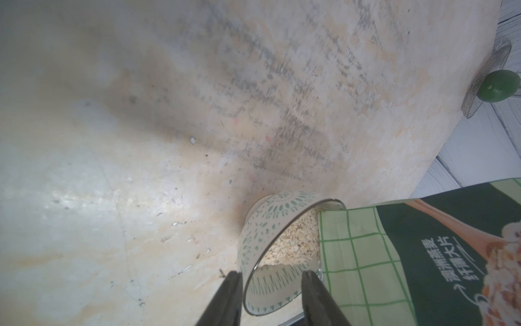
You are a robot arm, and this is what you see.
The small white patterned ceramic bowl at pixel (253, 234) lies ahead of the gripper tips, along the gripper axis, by 3.8 centimeters.
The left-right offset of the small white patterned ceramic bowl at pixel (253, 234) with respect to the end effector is 0.9 centimeters to the left.
